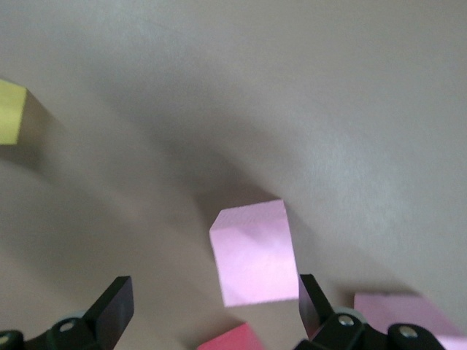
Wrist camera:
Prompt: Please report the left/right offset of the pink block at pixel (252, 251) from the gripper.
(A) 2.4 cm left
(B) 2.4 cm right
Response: (B)

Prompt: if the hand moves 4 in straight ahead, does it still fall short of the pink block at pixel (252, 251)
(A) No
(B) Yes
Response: (A)

